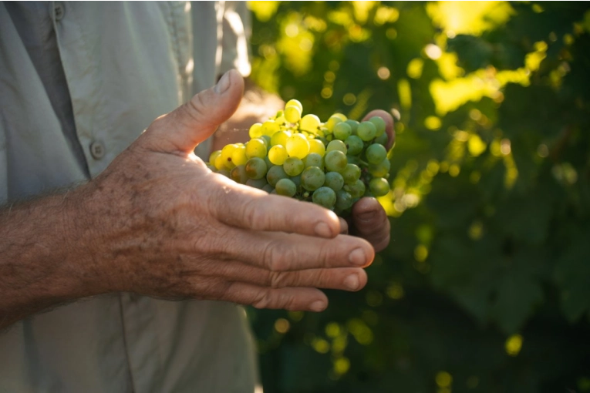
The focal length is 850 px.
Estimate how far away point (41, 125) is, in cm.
55.5
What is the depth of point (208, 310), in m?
0.642
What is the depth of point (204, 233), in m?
0.507
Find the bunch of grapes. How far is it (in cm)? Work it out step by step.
Pixel: (311, 158)
Edge pixels: (211, 153), (389, 161)
Span in the image = sqrt((389 - 211)**2 + (161 - 153)**2) = 178 px
Actual span ~ 11.5 cm
Distance from the camera = focal length * actual span / span in the image = 850 * 11.5 / 178 = 54.9 cm
